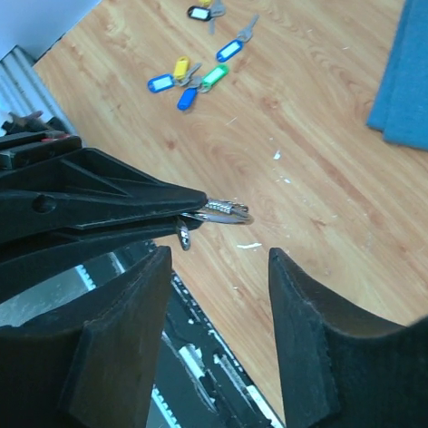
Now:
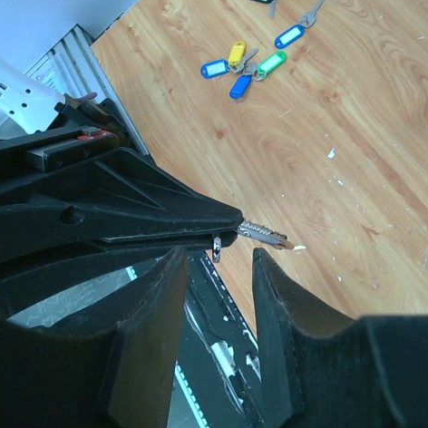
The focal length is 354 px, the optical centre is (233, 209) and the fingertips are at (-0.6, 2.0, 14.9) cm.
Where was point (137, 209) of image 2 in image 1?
[106, 197]
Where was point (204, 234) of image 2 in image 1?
[172, 216]
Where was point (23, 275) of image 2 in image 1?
out of view
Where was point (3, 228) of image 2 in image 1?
out of view
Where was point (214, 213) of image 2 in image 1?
[180, 196]
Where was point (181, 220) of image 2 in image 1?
[150, 203]
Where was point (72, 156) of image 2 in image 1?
[37, 155]
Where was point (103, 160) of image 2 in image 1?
[69, 159]
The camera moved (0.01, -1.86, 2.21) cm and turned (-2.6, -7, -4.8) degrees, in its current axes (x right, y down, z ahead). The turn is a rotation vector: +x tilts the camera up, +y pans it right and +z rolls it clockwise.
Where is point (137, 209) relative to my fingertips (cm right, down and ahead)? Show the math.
In image 1: (106, 197)
Lens distortion: small
With the camera's turn undone = (106, 197) rotated by (2.6, 7, 4.8) degrees = (155, 173)
Parallax in y = 173 − 209 = -36 px
Pixels from centre = 173 − 209 = -36 px
Depth = (focal length × move down − pixels from centre × move ahead) ÷ parallax = (354 × (-1.86) − (-36) × 2.21) ÷ (-36) = (-658.44 − (-79.56)) ÷ (-36) = -578.88 ÷ (-36) = 16.1 cm
Right of the camera = (x − centre x) × depth ÷ focal length = (137 − 233) × 16.1 ÷ 354 = -4.4 cm
Down from the camera = (y − centre y) × depth ÷ focal length = (209 − 209) × 16.1 ÷ 354 = 0.0 cm
Offset = (right, down, depth) − fingertips = (-4.4, 0.0, 16.1) − (-0.6, 2.0, 14.9) = (-3.8, -2.0, 1.2) cm
Between the fingers? no
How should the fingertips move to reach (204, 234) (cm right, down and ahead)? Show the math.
In image 1: (172, 216)
Lens distortion: small
With the camera's turn undone = (172, 216) rotated by (2.6, 7, 4.8) degrees = (216, 197)
Parallax in y = 197 − 234 = -37 px
Pixels from centre = 197 − 209 = -12 px
Depth = (focal length × move down − pixels from centre × move ahead) ÷ parallax = (354 × (-1.86) − (-12) × 2.21) ÷ (-37) = (-658.44 − (-26.52)) ÷ (-37) = -631.92 ÷ (-37) = 17.1 cm
Right of the camera = (x − centre x) × depth ÷ focal length = (204 − 233) × 17.1 ÷ 354 = -1.4 cm
Down from the camera = (y − centre y) × depth ÷ focal length = (234 − 209) × 17.1 ÷ 354 = 1.2 cm
Offset = (right, down, depth) − fingertips = (-1.4, 1.2, 17.1) − (-0.6, 2.0, 14.9) = (-0.8, -0.8, 2.2) cm
Between the fingers? no
